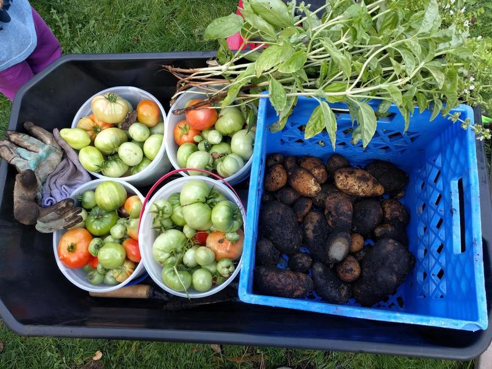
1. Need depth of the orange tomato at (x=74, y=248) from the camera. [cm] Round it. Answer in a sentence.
The range from the camera to the orange tomato at (x=74, y=248) is 75 cm.
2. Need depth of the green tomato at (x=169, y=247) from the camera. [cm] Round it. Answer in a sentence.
The range from the camera to the green tomato at (x=169, y=247) is 72 cm.
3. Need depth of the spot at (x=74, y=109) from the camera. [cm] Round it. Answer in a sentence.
The range from the camera to the spot at (x=74, y=109) is 87 cm.
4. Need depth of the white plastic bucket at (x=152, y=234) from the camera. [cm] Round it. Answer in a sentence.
The range from the camera to the white plastic bucket at (x=152, y=234) is 76 cm.
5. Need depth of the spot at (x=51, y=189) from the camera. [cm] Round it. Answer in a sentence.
The range from the camera to the spot at (x=51, y=189) is 78 cm.
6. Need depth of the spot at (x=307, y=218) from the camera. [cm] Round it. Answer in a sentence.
The range from the camera to the spot at (x=307, y=218) is 74 cm.
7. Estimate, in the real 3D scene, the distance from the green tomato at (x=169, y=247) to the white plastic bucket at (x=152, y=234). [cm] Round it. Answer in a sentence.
The vector from the green tomato at (x=169, y=247) to the white plastic bucket at (x=152, y=234) has a length of 6 cm.
